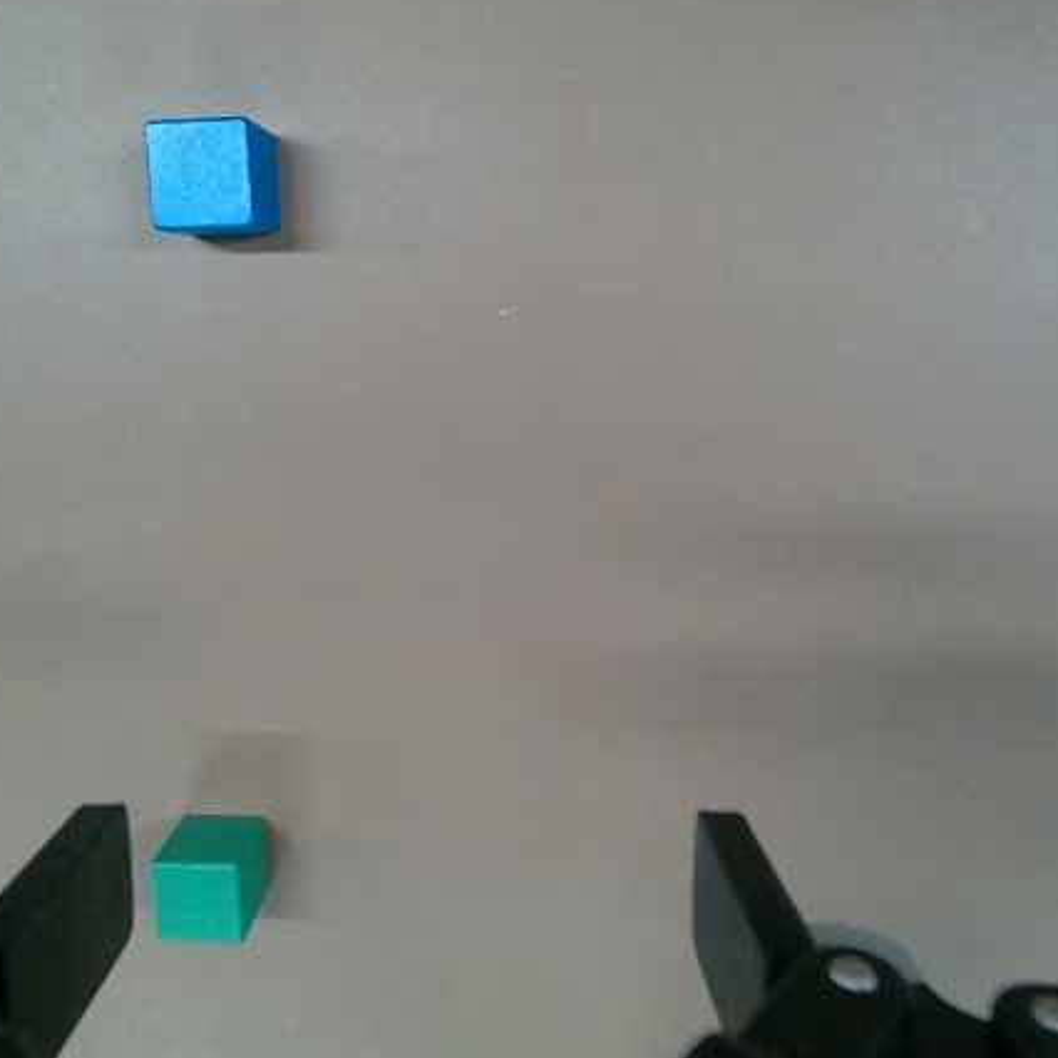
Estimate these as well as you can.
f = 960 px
the blue block seen at (212,165) est. width = 0.059 metres.
depth to the blue block seen at (212,165) = 0.444 metres.
